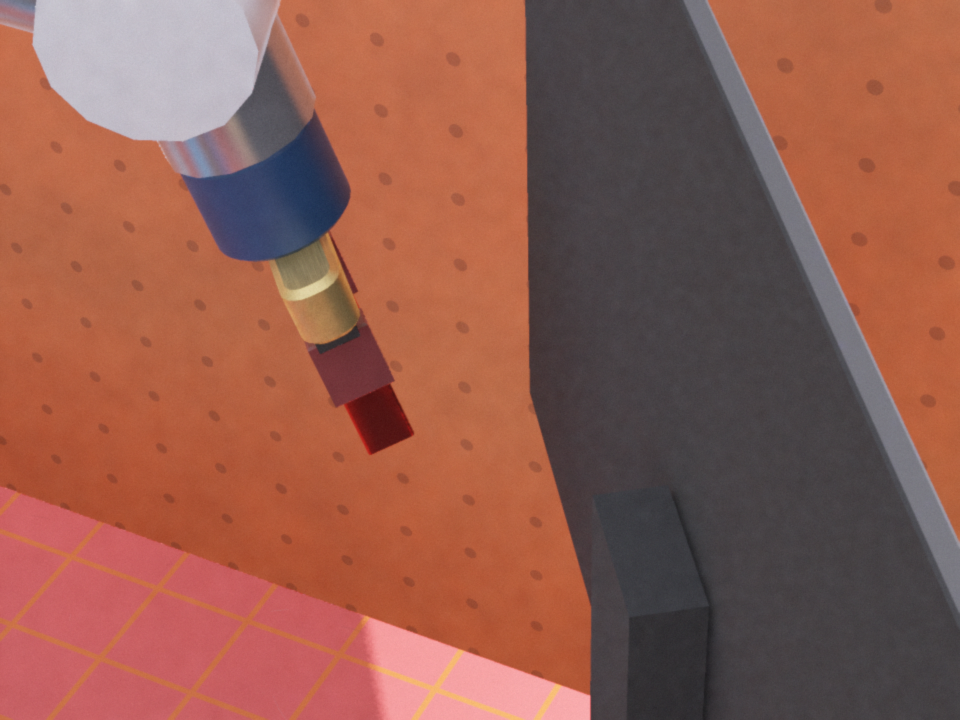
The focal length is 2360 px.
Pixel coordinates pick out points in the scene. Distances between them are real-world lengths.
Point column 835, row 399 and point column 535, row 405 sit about 52 centimetres from each other.
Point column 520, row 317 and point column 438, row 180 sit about 9 centimetres from each other.
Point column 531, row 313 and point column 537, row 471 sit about 25 centimetres from each other.
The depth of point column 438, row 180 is 118 centimetres.
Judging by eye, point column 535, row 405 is 106 centimetres from the camera.
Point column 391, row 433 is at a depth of 101 centimetres.
